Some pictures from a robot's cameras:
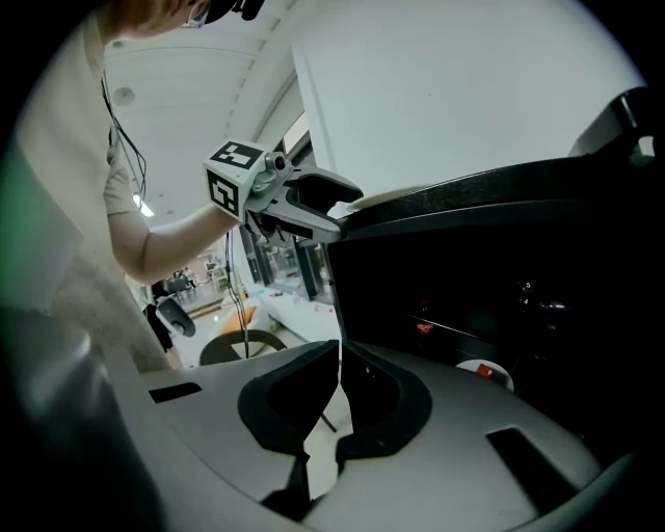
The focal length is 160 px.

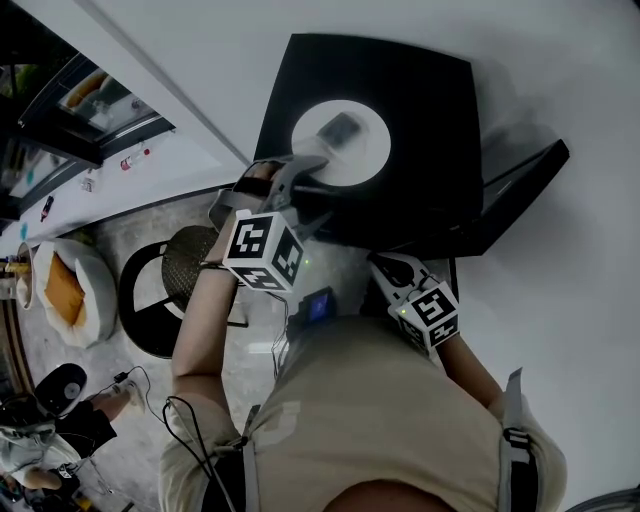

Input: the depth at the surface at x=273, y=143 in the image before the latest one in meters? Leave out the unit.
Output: 1.272
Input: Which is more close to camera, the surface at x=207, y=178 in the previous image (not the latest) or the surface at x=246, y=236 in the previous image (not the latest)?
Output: surface at x=207, y=178 in the previous image (not the latest)
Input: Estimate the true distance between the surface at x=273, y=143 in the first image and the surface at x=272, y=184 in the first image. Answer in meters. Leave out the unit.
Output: 1.672
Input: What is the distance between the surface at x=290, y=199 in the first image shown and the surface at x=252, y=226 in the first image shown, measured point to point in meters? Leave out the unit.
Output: 0.066
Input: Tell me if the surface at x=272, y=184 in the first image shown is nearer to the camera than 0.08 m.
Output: no
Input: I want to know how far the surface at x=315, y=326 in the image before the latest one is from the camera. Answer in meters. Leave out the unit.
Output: 1.208
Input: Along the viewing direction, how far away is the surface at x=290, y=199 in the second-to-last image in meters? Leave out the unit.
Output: 0.176
